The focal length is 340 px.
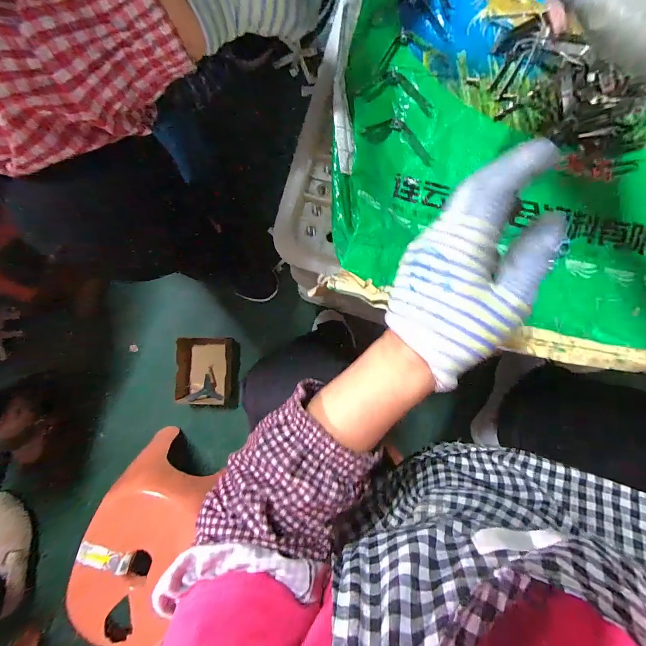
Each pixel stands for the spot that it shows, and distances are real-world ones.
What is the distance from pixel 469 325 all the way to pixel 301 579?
202 mm

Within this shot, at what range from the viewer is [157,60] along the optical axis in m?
0.237

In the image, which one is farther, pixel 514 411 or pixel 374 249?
pixel 514 411

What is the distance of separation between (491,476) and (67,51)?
54.5cm

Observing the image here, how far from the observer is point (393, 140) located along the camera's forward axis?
0.333m

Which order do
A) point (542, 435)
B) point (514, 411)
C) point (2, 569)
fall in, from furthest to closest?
point (2, 569)
point (514, 411)
point (542, 435)

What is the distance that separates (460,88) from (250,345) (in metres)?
0.575

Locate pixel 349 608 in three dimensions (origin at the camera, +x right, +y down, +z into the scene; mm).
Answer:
(15, 173, 208)

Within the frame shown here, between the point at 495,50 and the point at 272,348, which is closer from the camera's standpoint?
the point at 495,50

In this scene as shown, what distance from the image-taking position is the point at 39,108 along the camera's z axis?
8.62 inches

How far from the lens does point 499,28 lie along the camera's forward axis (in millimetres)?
336

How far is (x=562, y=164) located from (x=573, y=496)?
38.0cm

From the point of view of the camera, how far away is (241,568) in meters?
0.229

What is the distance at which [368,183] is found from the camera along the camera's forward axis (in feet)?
1.038

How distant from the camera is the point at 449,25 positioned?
337 mm

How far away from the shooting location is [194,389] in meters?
0.745

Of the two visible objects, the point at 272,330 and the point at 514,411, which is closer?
the point at 514,411

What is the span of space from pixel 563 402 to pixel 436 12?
20.71 inches

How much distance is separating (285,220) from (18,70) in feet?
0.673

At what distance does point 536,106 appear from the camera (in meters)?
0.335

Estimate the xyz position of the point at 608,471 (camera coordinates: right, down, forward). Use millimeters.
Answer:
(382, 199, 459)

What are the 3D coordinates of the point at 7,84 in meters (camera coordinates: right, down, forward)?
(-0.195, -0.147, 0.208)

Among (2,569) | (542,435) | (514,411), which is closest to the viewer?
(542,435)
